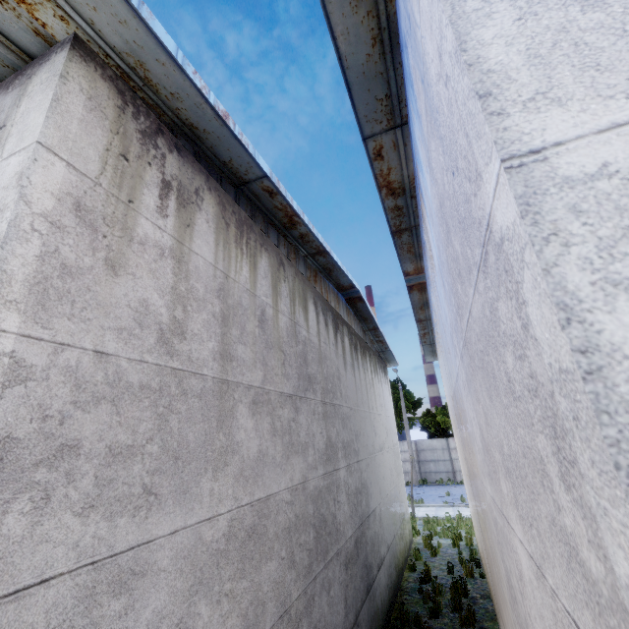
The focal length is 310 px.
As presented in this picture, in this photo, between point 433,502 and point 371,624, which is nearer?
point 371,624

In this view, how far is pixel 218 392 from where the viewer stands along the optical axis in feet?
11.7

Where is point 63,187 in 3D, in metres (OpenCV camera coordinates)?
(-1.87, -0.95, 2.35)

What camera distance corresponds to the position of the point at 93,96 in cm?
275

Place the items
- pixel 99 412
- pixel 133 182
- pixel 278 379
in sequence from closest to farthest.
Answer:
pixel 99 412 < pixel 133 182 < pixel 278 379

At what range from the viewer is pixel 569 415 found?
78cm

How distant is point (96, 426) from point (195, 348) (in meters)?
1.21

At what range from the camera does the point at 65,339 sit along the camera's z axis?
2.16 meters

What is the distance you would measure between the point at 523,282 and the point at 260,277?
4439 mm

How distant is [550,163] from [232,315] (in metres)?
3.71

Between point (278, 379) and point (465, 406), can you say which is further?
point (278, 379)

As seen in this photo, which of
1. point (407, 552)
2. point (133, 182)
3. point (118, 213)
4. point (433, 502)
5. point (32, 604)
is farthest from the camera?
point (433, 502)

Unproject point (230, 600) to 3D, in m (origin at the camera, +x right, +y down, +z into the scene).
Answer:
(-0.83, 2.84, 3.12)

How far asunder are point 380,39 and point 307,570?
668 centimetres

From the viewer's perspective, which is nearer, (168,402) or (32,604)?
(32,604)

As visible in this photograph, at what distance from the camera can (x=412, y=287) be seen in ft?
32.4

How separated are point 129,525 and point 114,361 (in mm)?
1217

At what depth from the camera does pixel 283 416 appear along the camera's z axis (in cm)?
490

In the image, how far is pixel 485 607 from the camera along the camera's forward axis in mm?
8562

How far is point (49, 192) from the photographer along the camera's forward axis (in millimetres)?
2248

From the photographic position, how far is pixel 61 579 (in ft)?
6.18

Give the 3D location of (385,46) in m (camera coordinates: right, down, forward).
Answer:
(0.70, -2.62, 3.08)

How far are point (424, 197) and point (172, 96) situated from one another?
3036mm
